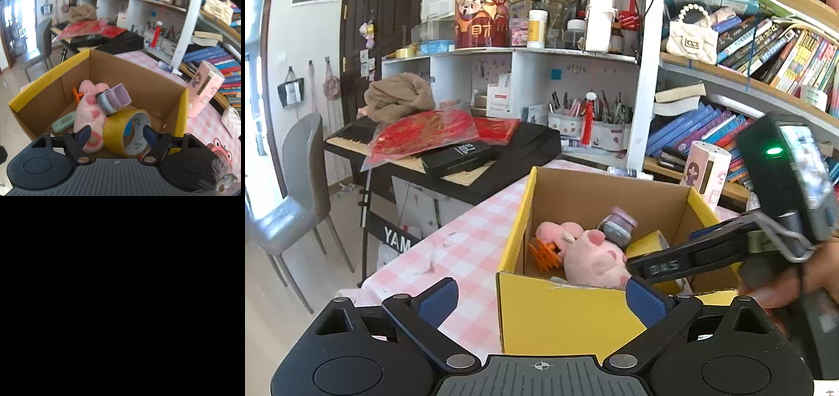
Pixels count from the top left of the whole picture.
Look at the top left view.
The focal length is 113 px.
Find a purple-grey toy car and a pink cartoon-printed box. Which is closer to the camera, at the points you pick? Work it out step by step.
Purple-grey toy car: at (113, 99), depth ≈ 18.0 cm
Pink cartoon-printed box: at (205, 89), depth ≈ 21.3 cm
Depths: 18.0 < 21.3
Closer: purple-grey toy car
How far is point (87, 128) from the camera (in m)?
0.12
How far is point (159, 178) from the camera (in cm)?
4.0
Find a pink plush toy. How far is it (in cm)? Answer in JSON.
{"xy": [90, 114], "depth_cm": 17.7}
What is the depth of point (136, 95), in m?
0.26
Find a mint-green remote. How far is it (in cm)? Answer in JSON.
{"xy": [64, 122], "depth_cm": 21.5}
